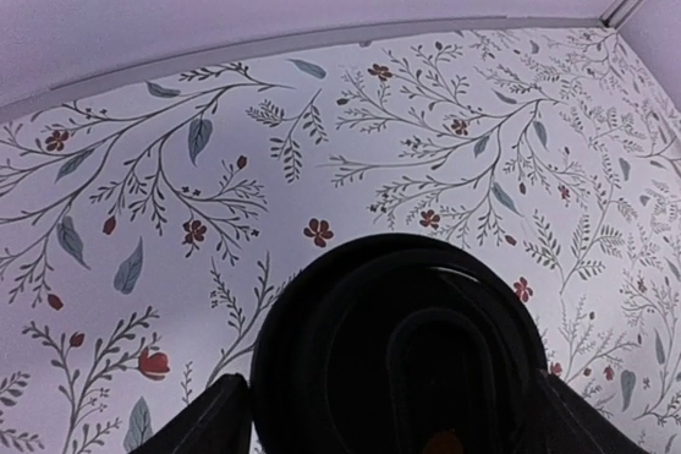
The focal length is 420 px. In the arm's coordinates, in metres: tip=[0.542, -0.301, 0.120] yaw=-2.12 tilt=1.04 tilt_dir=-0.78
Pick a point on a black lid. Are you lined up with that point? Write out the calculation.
Black lid: pixel (397, 355)
Spot straight below the gripper: (388, 398)
Offset right in the picture ≈ 0.000 m
Offset up in the picture ≈ 0.010 m
Picture right, in the arm's axes = (cos(yaw), sin(yaw)) = (cos(-2.12), sin(-2.12)) = (-0.522, -0.853)
Picture up, in the arm's axes = (-sin(yaw), cos(yaw)) = (0.853, -0.522)
Move = offset right · picture right + offset up · picture up = 0.000 · (-0.522, -0.853) + 0.010 · (0.853, -0.522) = (0.009, -0.005) m
Target = tip + move = (0.542, -0.301) + (0.009, -0.005) = (0.551, -0.306) m
Distance to move = √(0.009² + (-0.005)²) = 0.010 m
Lined up (within 0.02 m)? 0.010 < 0.02, so yes
